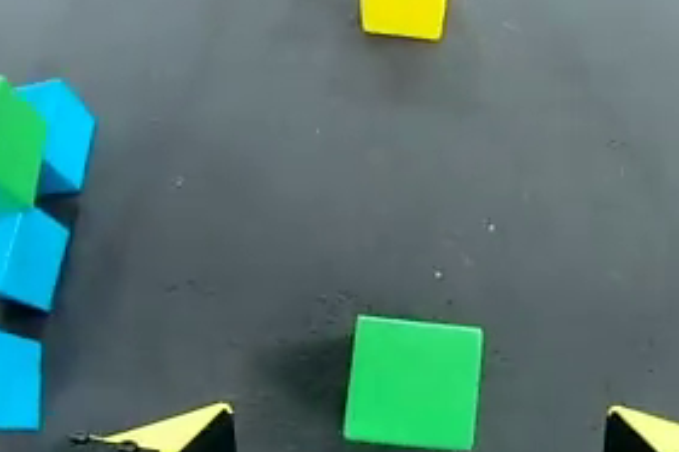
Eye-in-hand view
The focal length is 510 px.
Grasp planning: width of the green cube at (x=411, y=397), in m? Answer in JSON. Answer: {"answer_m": 0.029}
